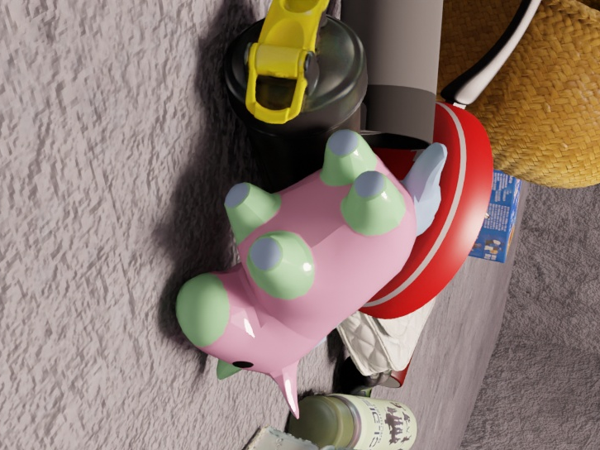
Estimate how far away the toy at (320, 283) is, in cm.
53.5
